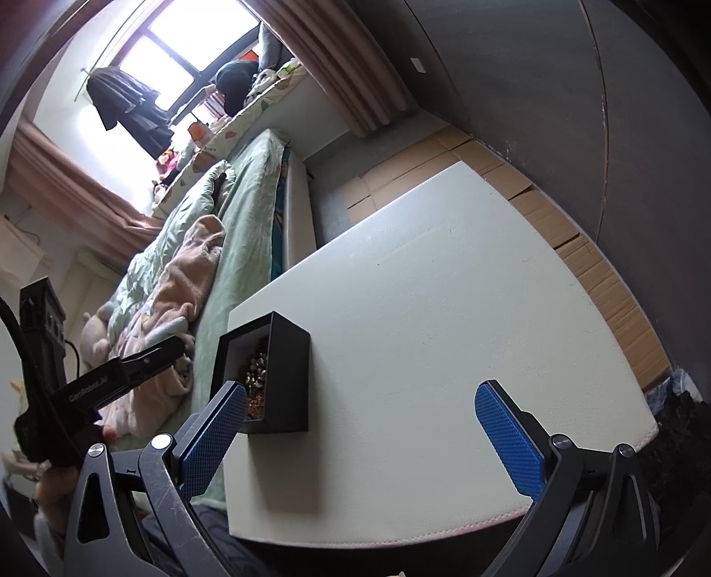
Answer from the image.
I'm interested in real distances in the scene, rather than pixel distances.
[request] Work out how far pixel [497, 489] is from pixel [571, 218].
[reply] 798 mm
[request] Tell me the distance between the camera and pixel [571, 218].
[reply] 596 mm
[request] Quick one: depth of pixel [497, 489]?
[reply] 138 mm
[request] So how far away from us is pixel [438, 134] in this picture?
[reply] 1135 mm
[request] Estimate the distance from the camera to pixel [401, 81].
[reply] 1252 mm
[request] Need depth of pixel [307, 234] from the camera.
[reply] 988 mm
